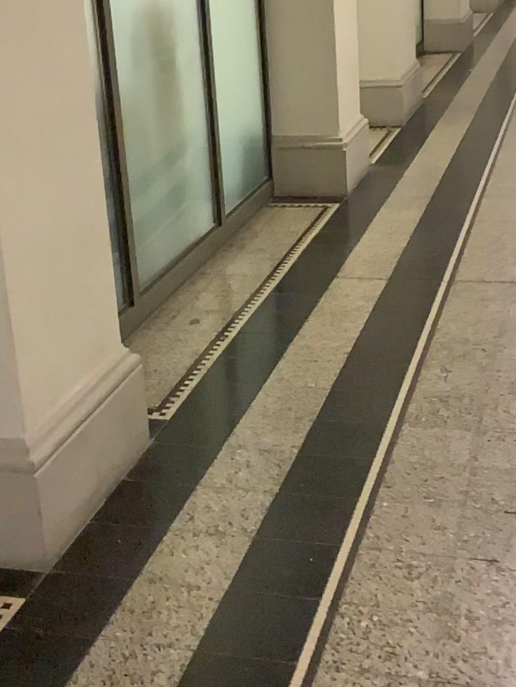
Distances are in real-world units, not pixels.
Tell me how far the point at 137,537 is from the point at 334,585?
0.49 m

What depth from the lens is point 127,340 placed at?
11.5 ft

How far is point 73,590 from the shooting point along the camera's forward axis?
2.40 m

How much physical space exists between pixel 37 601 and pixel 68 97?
1.09m

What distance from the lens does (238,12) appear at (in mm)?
4793

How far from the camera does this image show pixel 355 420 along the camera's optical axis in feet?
10.1

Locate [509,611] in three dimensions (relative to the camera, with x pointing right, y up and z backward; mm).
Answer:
(485, -515, -2230)

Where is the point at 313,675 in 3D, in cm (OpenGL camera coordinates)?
(10, -60, -209)

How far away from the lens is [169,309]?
12.7 feet

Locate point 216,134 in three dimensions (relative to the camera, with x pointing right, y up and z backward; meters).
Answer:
(-0.17, 0.87, -4.63)

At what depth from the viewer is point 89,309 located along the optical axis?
2669mm

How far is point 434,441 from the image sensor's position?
293 cm

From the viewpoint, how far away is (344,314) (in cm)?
381

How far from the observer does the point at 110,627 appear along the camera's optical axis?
2270mm
